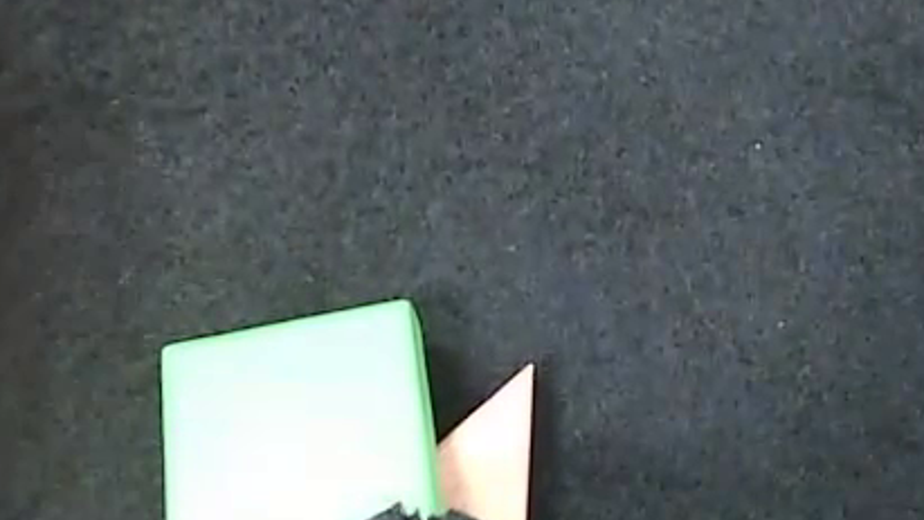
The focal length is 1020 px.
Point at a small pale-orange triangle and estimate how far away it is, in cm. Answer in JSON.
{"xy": [493, 469], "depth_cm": 13.9}
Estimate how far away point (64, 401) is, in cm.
14.5
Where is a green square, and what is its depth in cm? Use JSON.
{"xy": [293, 449], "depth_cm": 13.1}
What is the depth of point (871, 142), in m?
0.157
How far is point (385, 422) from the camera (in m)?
0.132
